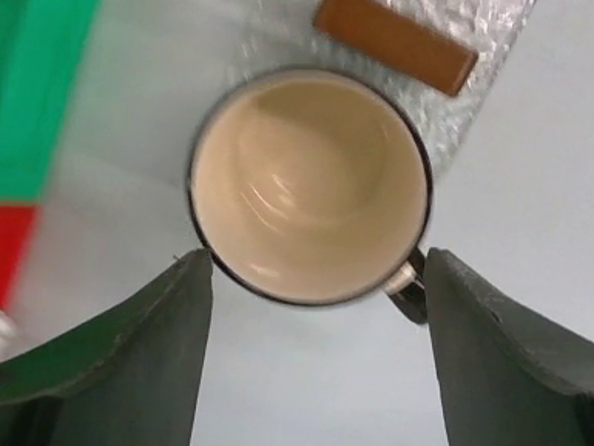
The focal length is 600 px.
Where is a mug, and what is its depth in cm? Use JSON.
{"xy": [310, 182], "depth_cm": 27.3}
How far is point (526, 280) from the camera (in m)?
0.32
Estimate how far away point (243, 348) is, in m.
0.33
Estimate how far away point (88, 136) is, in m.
0.31
